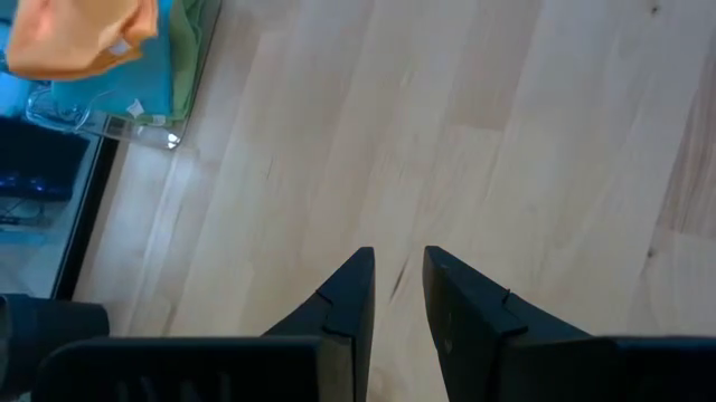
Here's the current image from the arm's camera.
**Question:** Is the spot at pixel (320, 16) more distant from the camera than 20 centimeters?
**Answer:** Yes

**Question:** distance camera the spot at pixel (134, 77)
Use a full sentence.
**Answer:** The estimated depth of the spot at pixel (134, 77) from the camera is 42.6 centimeters.

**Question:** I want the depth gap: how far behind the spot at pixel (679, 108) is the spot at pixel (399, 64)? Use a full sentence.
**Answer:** The camera's distance to the spot at pixel (399, 64) is greater than its distance to the spot at pixel (679, 108) by 9.9 centimeters.

